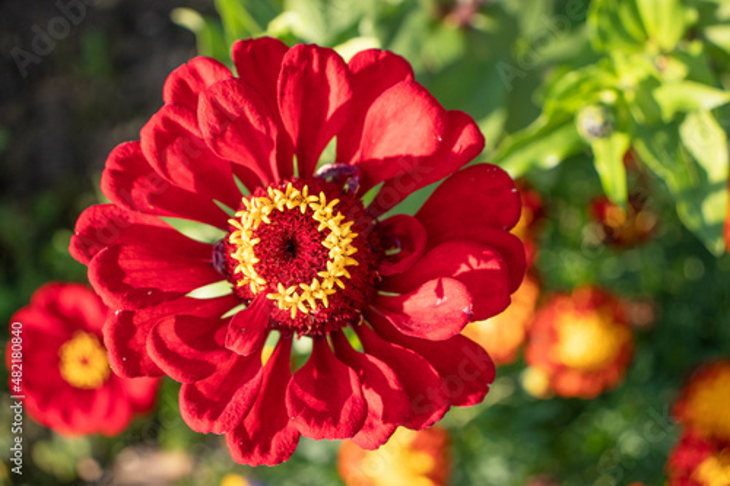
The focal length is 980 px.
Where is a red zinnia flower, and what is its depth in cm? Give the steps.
Pixel: (304, 248)
Opposite edges: (102, 183), (501, 310)
Apparent span = √((501 - 102)² + (310 - 183)²) = 419 px
Actual span ≈ 7.8 cm
Distance = focal length × actual span / apparent span = 980 × 7.8 / 419 = 18.2 cm
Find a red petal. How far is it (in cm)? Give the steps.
Pixel: (266, 83)
Opposite edges: (253, 40), (291, 175)
Apparent span = √((291 - 253)² + (175 - 40)²) = 140 px
Actual span ≈ 2.7 cm
Distance = focal length × actual span / apparent span = 980 × 2.7 / 140 = 18.9 cm
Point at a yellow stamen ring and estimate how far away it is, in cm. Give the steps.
Pixel: (330, 243)
Opposite edges: (244, 205), (343, 285)
Apparent span = √((343 - 244)² + (285 - 205)²) = 127 px
Actual span ≈ 2.4 cm
Distance = focal length × actual span / apparent span = 980 × 2.4 / 127 = 18.5 cm
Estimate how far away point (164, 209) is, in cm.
18.7
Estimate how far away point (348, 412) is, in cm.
17.2
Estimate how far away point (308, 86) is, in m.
0.18
